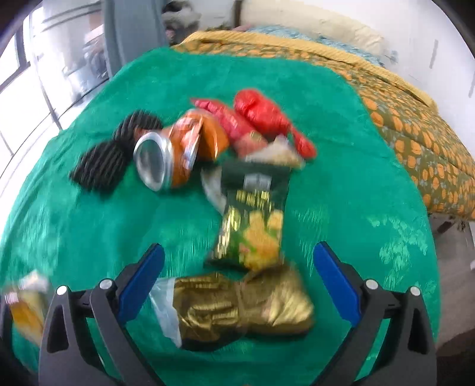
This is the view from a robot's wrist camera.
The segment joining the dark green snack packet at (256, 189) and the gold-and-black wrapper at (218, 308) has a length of 8 centimeters.
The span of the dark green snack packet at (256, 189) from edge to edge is 4 centimeters.
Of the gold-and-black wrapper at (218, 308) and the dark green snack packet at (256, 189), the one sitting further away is the dark green snack packet.
